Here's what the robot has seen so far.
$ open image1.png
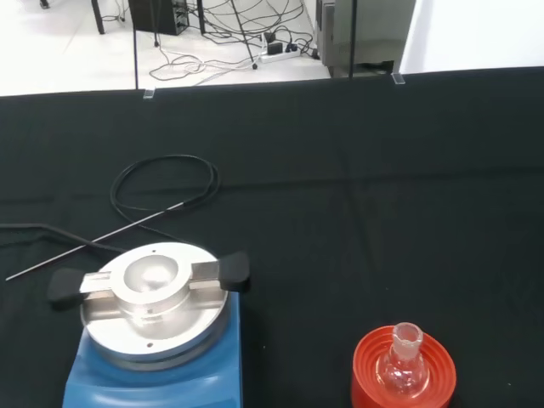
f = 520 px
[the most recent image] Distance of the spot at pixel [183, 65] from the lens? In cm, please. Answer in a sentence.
In camera coordinates, the spot at pixel [183, 65] has a depth of 270.0 centimetres.
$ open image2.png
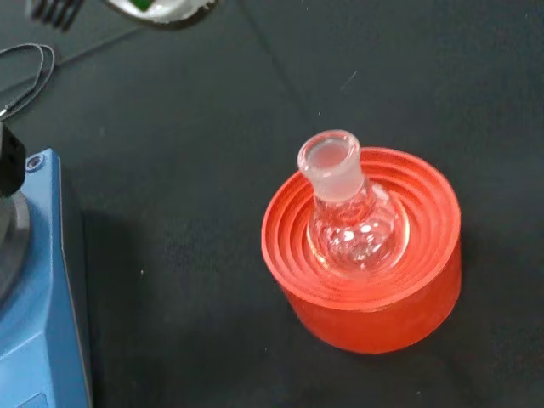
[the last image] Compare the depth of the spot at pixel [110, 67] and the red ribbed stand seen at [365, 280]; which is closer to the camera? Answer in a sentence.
Weighing the spot at pixel [110, 67] against the red ribbed stand seen at [365, 280] for camera distance, the nearer is the red ribbed stand seen at [365, 280].
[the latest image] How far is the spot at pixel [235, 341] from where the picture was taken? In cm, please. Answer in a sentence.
Along the camera's viewing axis, the spot at pixel [235, 341] is 28.3 centimetres out.
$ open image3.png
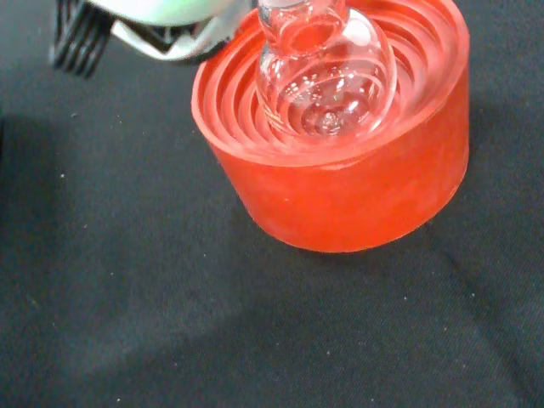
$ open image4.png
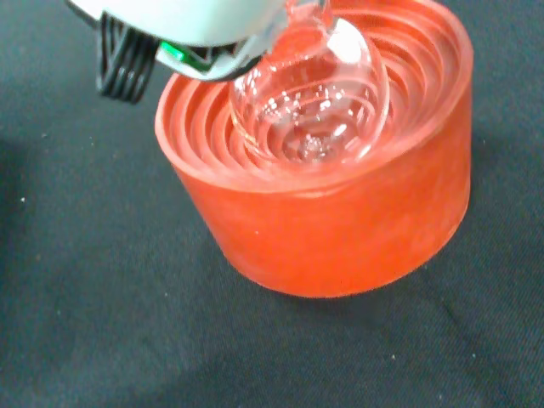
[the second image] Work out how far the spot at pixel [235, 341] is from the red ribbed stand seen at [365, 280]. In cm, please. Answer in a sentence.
From the spot at pixel [235, 341] to the red ribbed stand seen at [365, 280] it is 8.5 centimetres.
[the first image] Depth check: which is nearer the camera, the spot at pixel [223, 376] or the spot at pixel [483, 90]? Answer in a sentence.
In the comparison between the spot at pixel [223, 376] and the spot at pixel [483, 90], the closer to the camera is the spot at pixel [223, 376].
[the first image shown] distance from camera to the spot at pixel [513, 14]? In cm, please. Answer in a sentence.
The estimated depth of the spot at pixel [513, 14] from the camera is 166.4 centimetres.
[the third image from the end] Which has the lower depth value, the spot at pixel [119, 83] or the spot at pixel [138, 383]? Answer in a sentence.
Comparing the spot at pixel [119, 83] with the spot at pixel [138, 383], the nearer to the camera is the spot at pixel [138, 383].
